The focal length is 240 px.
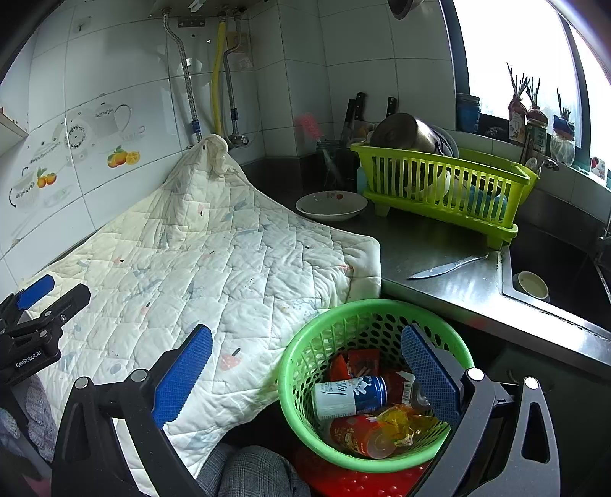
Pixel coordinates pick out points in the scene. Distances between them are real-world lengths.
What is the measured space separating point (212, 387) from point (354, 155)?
747 mm

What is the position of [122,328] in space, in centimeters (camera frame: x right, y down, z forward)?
(-31.8, 12.0, 30.7)

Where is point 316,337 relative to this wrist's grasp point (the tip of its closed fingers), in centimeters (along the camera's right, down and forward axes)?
(1.7, 8.4, 22.5)

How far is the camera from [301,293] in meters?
0.350

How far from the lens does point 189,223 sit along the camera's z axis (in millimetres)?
549

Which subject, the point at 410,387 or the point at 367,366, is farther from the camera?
the point at 367,366

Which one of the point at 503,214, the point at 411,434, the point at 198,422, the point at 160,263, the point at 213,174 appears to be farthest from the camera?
the point at 213,174

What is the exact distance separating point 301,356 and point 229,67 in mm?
847

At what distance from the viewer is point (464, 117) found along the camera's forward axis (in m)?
0.517

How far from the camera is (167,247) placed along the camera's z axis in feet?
1.739

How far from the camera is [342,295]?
0.387m

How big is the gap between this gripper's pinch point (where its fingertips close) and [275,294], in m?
0.230

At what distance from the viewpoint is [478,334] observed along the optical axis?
0.973 feet

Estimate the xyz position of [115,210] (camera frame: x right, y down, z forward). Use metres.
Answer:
(-0.518, -0.137, 0.481)

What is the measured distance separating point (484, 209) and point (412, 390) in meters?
0.380

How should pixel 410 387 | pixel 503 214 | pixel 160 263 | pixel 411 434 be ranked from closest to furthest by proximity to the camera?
pixel 411 434, pixel 410 387, pixel 503 214, pixel 160 263

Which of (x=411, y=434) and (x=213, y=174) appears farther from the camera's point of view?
(x=213, y=174)

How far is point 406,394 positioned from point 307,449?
249mm

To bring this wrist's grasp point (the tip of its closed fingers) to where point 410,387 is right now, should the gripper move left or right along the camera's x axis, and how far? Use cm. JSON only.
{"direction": "right", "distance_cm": 15.5}

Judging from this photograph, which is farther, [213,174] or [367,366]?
[213,174]

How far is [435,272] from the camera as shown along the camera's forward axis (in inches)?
14.43

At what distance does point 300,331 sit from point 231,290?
0.431ft

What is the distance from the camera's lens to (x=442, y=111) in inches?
21.21

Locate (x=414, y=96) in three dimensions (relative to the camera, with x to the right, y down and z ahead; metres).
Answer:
(0.359, -0.533, 0.569)

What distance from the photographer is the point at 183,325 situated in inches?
12.40

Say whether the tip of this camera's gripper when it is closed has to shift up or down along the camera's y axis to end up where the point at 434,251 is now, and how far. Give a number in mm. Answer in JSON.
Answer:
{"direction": "up", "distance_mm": 55}

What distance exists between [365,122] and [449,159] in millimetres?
480
